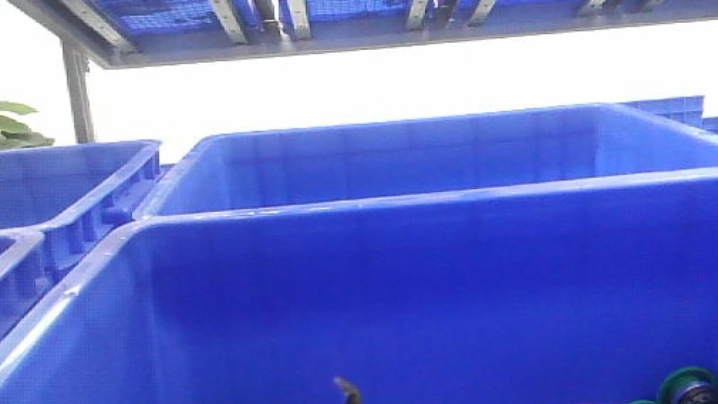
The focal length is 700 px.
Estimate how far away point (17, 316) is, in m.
0.38
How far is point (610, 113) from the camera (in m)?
0.70
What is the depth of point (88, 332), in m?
0.33
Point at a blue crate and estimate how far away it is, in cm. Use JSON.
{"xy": [586, 141], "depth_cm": 74.1}
